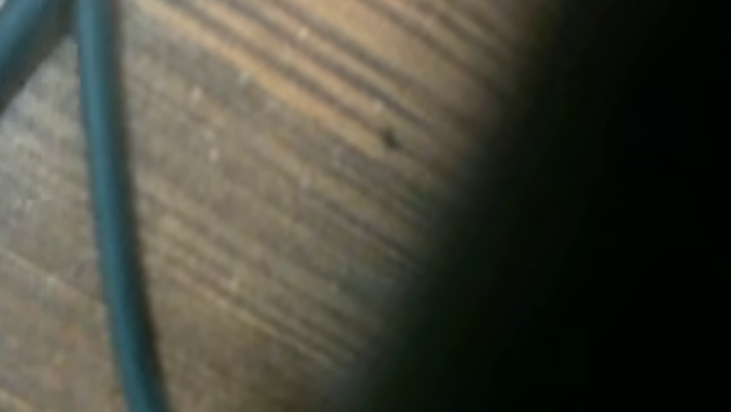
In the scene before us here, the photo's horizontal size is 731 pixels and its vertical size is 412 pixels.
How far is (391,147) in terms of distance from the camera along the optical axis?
97 millimetres

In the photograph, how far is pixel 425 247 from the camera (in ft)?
0.326

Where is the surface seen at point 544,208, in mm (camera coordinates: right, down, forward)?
(22, 0, 103)

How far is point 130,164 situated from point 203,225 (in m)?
0.011

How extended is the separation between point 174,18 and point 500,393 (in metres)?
0.062

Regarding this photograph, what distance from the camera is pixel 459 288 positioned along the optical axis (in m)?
0.101

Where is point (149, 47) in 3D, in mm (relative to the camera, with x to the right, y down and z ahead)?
(-25, -18, 89)

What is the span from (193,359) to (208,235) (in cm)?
1.5

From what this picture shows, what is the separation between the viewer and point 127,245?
90 mm

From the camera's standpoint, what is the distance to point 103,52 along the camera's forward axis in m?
0.087

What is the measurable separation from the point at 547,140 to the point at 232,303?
44mm

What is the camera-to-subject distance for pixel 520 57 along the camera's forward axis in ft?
0.328

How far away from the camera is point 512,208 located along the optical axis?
0.102 metres

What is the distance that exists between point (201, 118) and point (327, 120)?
0.049ft

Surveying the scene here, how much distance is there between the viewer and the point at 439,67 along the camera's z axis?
3.84 inches

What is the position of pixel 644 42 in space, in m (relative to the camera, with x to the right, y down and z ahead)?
(0.034, -0.020, 0.104)

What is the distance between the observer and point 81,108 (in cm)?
8.7

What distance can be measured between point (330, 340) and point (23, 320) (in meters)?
0.037
